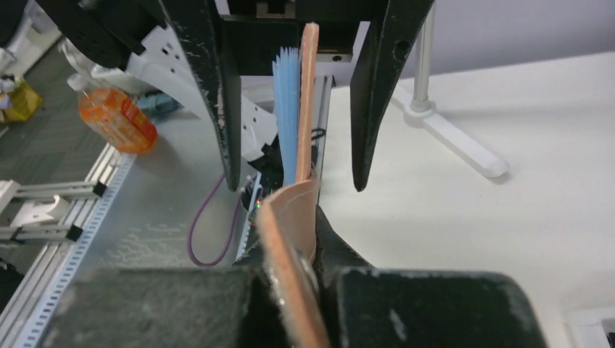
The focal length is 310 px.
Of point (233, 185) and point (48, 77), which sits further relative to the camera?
point (48, 77)

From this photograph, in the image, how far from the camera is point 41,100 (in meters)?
2.897

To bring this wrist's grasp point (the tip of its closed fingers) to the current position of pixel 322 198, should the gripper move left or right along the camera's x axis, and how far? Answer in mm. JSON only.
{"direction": "right", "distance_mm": 30}

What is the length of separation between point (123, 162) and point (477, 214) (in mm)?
753

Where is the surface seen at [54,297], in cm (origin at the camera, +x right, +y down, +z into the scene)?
(-46.8, 22.8, 57.8)

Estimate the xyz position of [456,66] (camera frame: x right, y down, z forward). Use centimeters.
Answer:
(31.8, -23.0, 65.8)

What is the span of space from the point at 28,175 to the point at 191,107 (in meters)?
2.626

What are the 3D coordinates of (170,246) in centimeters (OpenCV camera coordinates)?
(-24.8, 13.2, 57.3)

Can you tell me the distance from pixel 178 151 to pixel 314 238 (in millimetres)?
690

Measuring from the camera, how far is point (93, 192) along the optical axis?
27.07 inches

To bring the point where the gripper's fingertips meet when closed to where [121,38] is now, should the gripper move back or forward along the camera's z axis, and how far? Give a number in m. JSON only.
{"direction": "forward", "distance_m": 0.190}

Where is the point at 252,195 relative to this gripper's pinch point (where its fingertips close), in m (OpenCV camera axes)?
(-0.098, 0.021, 0.437)

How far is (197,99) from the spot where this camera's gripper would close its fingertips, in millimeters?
303

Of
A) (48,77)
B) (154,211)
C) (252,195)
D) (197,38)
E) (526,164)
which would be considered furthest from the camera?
(48,77)

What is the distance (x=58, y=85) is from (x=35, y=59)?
36.72 inches

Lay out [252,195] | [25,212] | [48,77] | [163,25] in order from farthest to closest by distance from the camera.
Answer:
[48,77] → [25,212] → [252,195] → [163,25]

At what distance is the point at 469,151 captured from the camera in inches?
19.63

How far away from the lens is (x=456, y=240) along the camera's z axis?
445mm

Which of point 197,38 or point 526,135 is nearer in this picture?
point 197,38

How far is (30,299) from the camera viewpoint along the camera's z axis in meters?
0.591

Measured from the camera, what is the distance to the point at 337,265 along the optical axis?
0.259ft

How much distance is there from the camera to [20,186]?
0.770 meters

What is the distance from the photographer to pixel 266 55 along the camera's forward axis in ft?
0.598

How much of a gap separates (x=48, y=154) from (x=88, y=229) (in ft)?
7.464

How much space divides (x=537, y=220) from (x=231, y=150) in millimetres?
453

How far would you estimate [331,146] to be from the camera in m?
0.610

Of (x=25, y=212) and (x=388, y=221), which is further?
(x=25, y=212)
